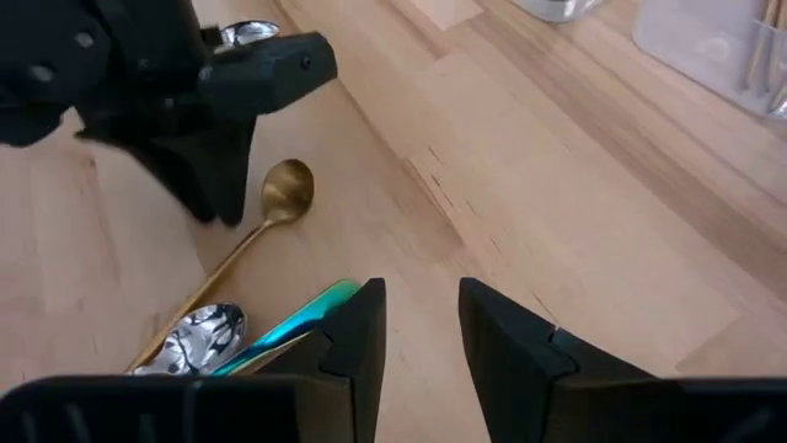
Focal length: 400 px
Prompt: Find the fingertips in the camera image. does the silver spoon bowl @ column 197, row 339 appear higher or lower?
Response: Lower

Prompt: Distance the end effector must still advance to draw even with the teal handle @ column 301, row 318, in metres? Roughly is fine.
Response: 0.08 m

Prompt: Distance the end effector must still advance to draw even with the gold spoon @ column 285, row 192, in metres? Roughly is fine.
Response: 0.14 m

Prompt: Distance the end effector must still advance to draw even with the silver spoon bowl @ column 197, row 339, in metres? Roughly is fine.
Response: 0.07 m

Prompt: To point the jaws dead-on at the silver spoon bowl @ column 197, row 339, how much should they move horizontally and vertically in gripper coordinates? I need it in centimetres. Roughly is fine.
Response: 11 cm to the left, 7 cm down

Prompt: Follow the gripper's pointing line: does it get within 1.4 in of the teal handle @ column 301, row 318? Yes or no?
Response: No

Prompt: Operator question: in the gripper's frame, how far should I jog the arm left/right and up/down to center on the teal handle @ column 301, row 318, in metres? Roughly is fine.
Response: 0.06 m to the left, 0.06 m down

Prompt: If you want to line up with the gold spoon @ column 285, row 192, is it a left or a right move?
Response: Left

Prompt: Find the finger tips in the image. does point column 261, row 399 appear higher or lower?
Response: Lower

